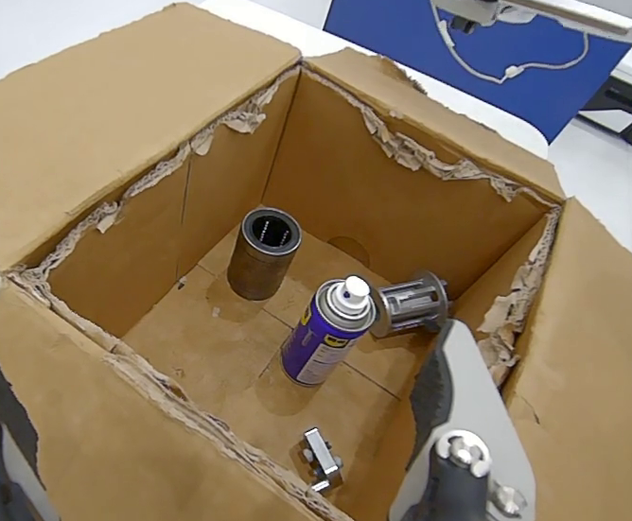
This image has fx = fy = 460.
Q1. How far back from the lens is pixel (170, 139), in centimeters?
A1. 27.3 centimeters.

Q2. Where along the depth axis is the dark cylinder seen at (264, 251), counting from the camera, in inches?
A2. Close to 14.2 inches.

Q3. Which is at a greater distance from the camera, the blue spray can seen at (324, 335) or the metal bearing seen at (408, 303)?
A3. It's the metal bearing.

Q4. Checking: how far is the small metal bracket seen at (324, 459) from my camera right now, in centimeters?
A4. I'd estimate 32.2 centimeters.

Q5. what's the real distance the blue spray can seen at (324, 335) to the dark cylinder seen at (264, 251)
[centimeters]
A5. Roughly 8.5 centimeters.

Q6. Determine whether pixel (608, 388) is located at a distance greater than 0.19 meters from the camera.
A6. Yes

